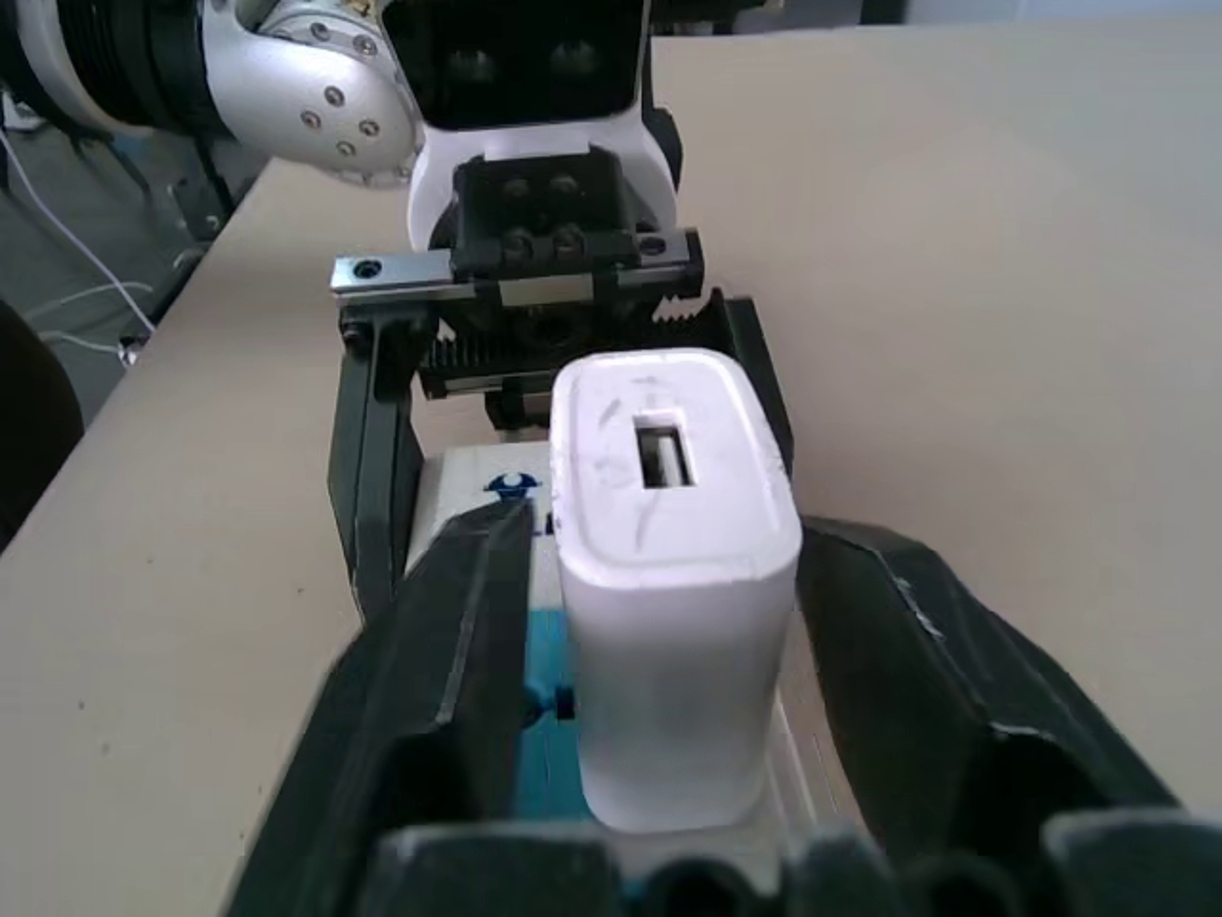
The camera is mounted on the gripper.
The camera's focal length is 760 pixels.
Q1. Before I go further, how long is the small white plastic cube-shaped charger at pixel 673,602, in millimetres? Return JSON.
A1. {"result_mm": 63}

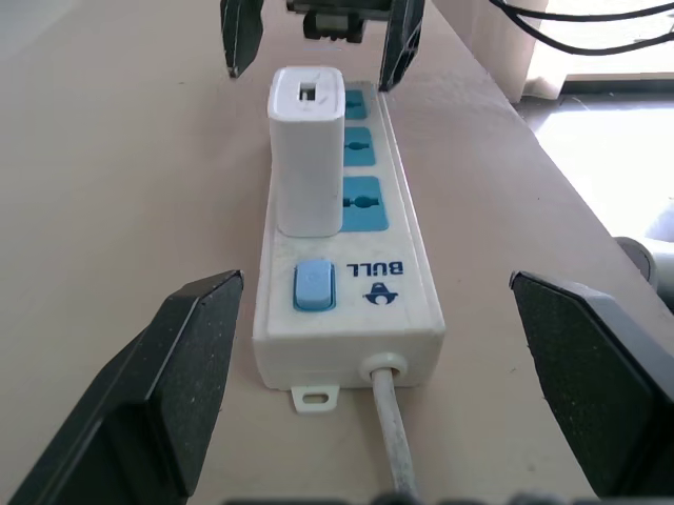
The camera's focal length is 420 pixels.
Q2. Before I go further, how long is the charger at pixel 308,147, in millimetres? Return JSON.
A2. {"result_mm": 57}

